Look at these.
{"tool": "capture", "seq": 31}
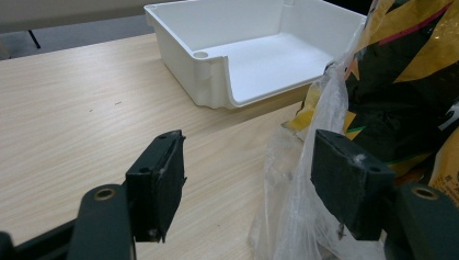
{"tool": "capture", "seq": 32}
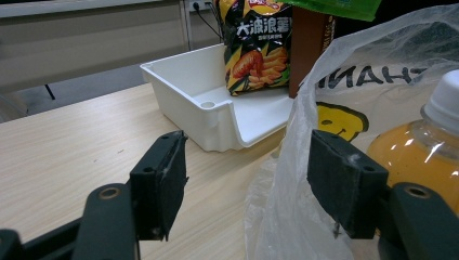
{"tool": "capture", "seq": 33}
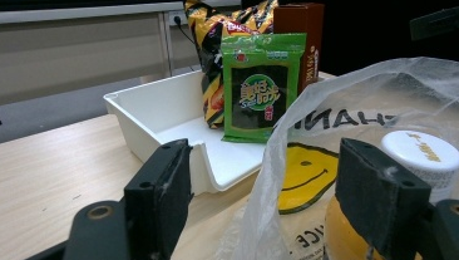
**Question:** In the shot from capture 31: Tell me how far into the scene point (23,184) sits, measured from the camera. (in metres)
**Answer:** It's 0.217 meters away.

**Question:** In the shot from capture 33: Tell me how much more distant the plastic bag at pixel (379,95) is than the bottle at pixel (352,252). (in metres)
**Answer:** My estimate is 0.134 meters.

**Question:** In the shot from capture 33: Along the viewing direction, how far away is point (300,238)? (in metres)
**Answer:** Looks like 0.260 meters.

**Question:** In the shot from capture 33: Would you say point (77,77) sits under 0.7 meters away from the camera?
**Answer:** nope

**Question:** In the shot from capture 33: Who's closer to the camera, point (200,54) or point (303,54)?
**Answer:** The closer one is point (303,54).

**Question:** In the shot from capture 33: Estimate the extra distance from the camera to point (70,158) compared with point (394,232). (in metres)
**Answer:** Approximately 0.325 meters.

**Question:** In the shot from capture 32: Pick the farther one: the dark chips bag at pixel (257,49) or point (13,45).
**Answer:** That would be point (13,45).

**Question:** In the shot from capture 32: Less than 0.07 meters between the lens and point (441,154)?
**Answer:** nope

